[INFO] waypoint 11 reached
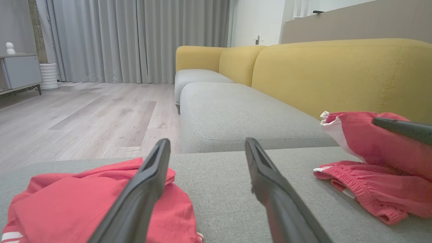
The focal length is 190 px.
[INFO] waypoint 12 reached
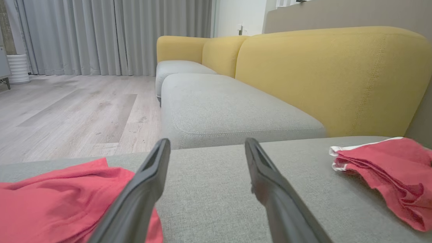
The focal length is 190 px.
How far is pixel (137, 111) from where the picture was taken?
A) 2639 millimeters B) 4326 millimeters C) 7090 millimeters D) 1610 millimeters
D)
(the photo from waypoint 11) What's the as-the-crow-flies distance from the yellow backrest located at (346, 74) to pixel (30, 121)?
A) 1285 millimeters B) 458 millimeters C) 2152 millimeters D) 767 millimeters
C)
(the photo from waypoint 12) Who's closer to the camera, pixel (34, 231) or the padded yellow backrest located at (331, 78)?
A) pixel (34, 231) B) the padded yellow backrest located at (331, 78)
A)
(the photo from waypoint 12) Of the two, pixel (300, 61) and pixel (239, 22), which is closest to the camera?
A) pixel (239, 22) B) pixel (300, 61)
B)
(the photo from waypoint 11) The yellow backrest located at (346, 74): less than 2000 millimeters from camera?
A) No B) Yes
B)
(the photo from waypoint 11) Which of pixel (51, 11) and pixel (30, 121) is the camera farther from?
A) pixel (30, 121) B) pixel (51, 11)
B)
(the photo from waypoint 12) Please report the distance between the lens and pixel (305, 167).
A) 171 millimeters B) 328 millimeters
B)
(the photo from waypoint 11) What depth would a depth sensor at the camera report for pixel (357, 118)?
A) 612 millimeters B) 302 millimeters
B)
